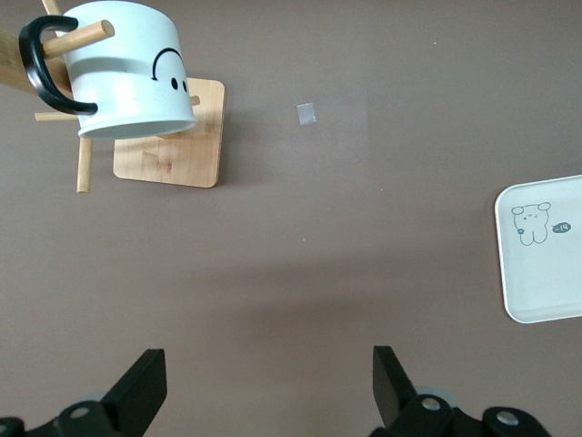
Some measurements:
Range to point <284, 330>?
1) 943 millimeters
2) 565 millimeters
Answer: 2
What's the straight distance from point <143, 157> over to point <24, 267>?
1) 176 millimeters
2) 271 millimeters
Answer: 2
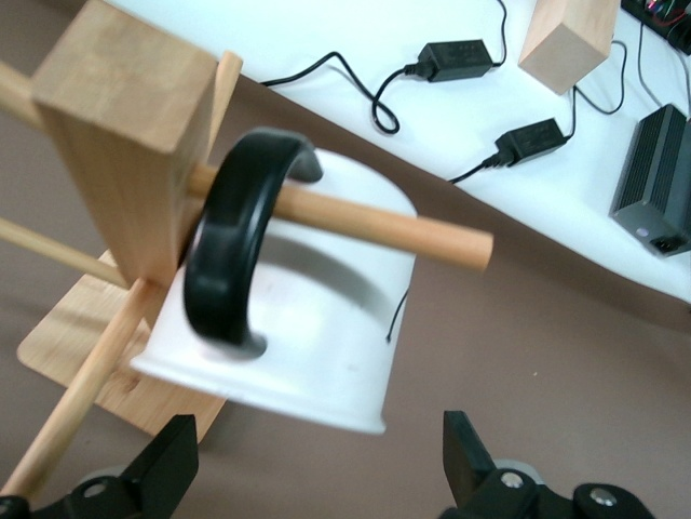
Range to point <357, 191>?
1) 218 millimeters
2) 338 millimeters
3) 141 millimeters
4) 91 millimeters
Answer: 3
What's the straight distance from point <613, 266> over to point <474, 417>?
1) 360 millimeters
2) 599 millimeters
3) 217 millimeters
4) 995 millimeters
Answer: 1
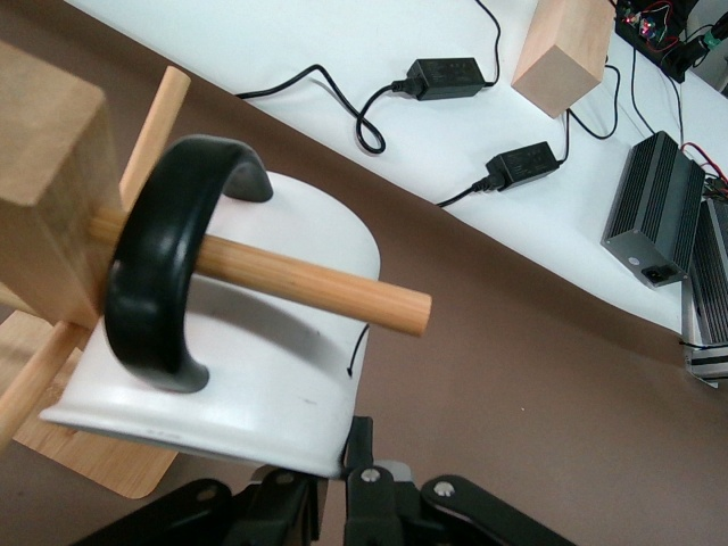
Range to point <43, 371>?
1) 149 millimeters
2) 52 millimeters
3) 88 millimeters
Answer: 1
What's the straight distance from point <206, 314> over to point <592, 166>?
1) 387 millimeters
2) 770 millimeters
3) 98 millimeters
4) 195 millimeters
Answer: 2
